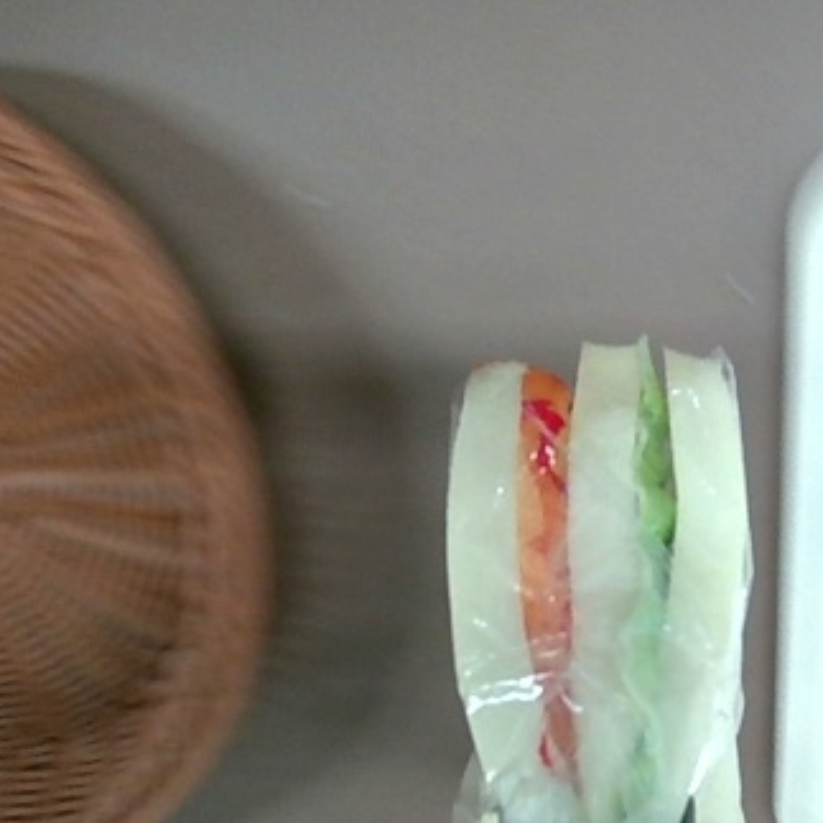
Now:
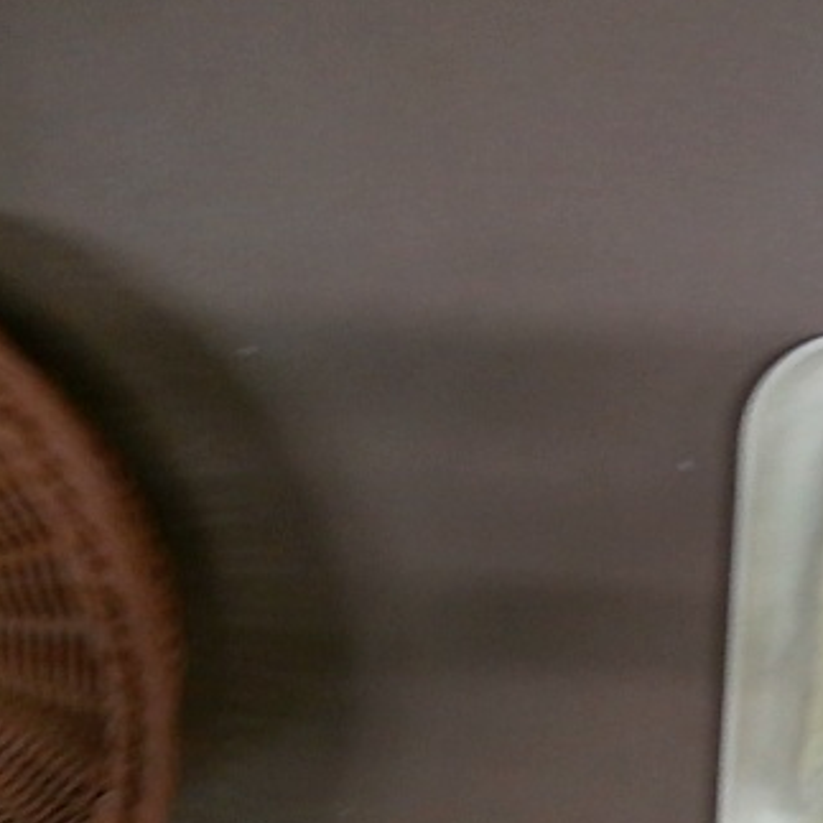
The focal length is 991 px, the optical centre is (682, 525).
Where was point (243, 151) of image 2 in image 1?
out of view
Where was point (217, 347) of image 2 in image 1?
[281, 197]
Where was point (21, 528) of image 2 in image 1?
[97, 383]
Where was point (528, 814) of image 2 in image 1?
hidden
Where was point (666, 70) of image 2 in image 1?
out of view
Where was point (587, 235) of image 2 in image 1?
[640, 65]
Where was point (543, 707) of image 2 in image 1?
hidden
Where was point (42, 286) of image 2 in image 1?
[106, 143]
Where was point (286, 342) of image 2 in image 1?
[348, 188]
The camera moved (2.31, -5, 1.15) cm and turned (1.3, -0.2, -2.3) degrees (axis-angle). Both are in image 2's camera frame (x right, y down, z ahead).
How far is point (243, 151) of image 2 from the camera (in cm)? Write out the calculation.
Same point in image 1: out of view, so can't triangulate
Estimated depth: about 30.8 cm
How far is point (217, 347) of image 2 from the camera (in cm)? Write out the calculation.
Same point in image 1: (281, 197)
Lens distortion: small
With the camera's turn undone = (281, 197) rotated by (-1.3, 0.2, 2.3) degrees = (301, 207)
Disparity in y = 207 - 347 = -140 px
Pixels from centre = 207 - 525 = -318 px
Depth = (focal length * move down - pixels from centre * move ahead) / disparity = (991 * (-5) - (-318) * 1.15) / (-140) = (-4955 - (-365.7)) / (-140) = -4589.3 / (-140) = 32.8 cm
